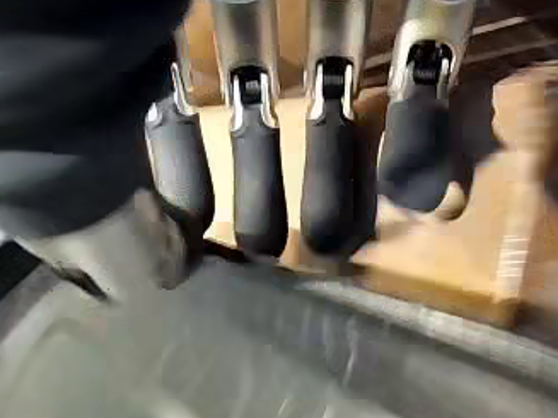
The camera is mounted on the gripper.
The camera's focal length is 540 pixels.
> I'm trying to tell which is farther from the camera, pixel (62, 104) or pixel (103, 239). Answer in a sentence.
Of pixel (62, 104) and pixel (103, 239), the one sitting further away is pixel (103, 239).
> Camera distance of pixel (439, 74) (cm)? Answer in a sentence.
In this image, the depth of pixel (439, 74) is roughly 11.9 cm.
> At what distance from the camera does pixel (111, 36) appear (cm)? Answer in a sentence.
Pixel (111, 36) has a depth from the camera of 6.1 cm.
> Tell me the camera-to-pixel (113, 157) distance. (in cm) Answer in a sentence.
From the lens, pixel (113, 157) is about 8.1 cm away.
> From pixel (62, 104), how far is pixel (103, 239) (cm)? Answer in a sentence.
The distance of pixel (62, 104) from pixel (103, 239) is about 4.3 cm.
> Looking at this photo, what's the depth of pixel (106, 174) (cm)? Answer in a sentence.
Pixel (106, 174) lies at roughly 8.4 cm from the camera.
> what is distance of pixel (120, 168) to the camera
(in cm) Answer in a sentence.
From where the picture was taken, pixel (120, 168) is about 8.5 cm away.
